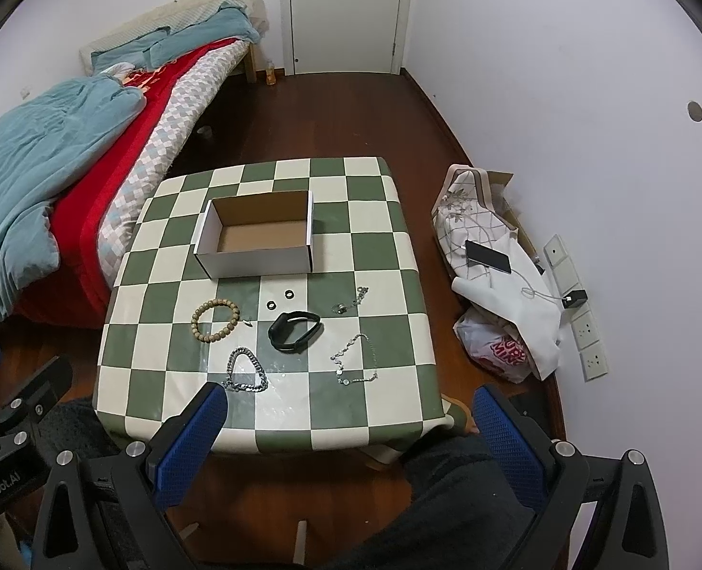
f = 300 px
Is distance camera to the open white cardboard box at x=256, y=263 smaller than 700 millimetres? Return a boolean. true
Is distance camera to the checked table at x=285, y=421 smaller than 800 millimetres? Return a boolean. true
Is distance camera to the phone at x=488, y=257 smaller than 2000 millimetres? Return a boolean. true
